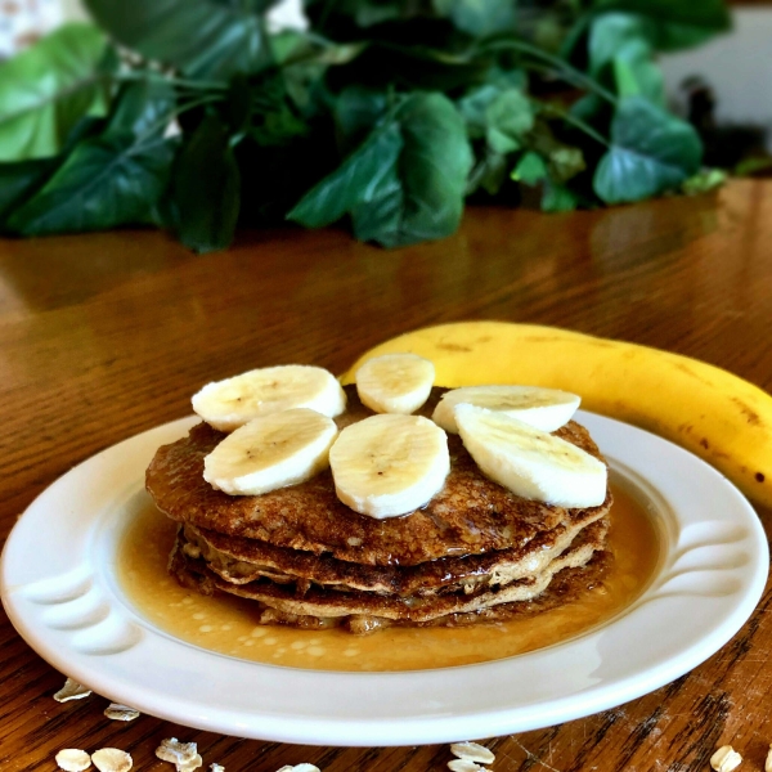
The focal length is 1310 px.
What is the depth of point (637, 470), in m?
0.368
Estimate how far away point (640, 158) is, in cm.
84.3
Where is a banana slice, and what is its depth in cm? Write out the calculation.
Location: (530, 459)
Edges: (456, 421), (605, 497)
Size in the image = √((605 - 456)² + (497 - 421)²) = 167 px
True size ≈ 4.1 cm
Distance from the camera = focal length · true size / size in the image = 1310 · 4.1 / 167 = 32.2 cm
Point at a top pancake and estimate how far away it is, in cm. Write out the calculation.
Location: (346, 529)
Edges: (149, 490), (601, 514)
Size in the image = √((601 - 149)² + (514 - 490)²) = 453 px
True size ≈ 10.8 cm
Distance from the camera = focal length · true size / size in the image = 1310 · 10.8 / 453 = 31.2 cm
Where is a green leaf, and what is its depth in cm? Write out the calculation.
Location: (98, 187)
Edges: (10, 229), (173, 149)
Size in the image = √((173 - 10)² + (229 - 149)²) = 182 px
True size ≈ 10.5 cm
Distance from the camera = focal length · true size / size in the image = 1310 · 10.5 / 182 = 75.6 cm
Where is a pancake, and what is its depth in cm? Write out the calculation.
Location: (371, 553)
Edges: (178, 534), (610, 557)
Size in the image = √((610 - 178)² + (557 - 534)²) = 433 px
True size ≈ 10.4 cm
Distance from the camera = focal length · true size / size in the image = 1310 · 10.4 / 433 = 31.5 cm
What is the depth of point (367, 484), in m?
0.310
